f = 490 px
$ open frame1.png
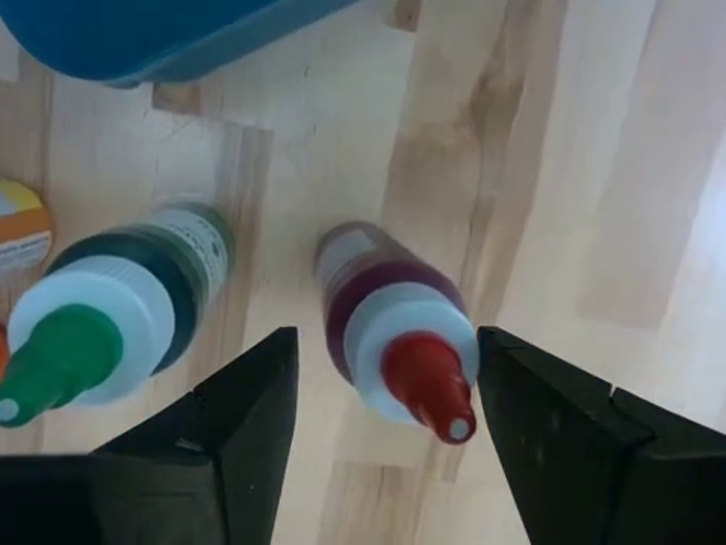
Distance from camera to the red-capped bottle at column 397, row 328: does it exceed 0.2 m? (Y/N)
N

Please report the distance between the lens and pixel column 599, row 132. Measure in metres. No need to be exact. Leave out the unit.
0.19

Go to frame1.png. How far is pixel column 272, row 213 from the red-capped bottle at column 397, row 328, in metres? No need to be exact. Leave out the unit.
0.10

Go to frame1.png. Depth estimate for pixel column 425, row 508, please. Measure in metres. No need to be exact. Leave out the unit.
0.22

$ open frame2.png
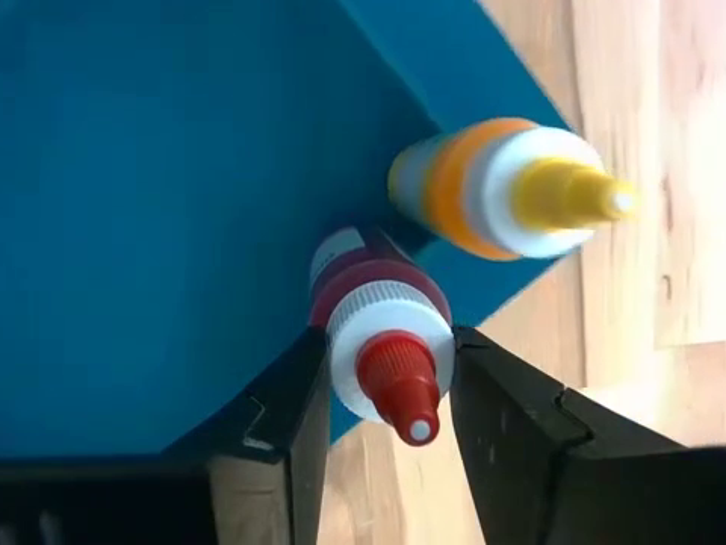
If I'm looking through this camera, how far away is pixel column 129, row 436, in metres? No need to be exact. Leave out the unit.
0.20

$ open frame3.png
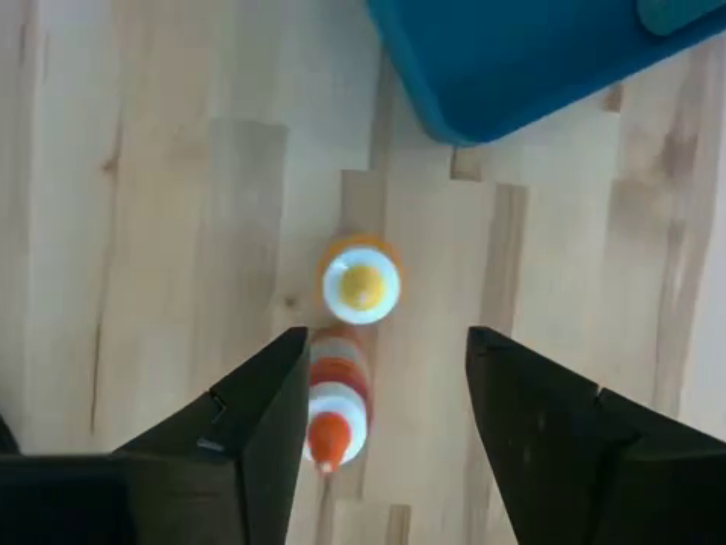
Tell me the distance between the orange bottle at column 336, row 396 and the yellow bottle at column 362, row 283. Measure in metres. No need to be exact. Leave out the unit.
0.04

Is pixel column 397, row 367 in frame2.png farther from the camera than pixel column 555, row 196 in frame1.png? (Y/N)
N

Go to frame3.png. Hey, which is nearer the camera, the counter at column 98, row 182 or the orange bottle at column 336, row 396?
orange bottle

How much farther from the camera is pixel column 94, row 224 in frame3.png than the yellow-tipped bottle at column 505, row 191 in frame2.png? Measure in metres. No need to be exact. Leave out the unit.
0.16

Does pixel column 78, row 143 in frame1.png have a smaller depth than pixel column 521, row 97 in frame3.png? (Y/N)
Y

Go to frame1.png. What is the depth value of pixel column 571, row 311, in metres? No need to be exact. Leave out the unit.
0.21

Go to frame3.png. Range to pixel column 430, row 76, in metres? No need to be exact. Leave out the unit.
0.26

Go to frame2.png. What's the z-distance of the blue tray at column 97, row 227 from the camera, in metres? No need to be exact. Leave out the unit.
0.18

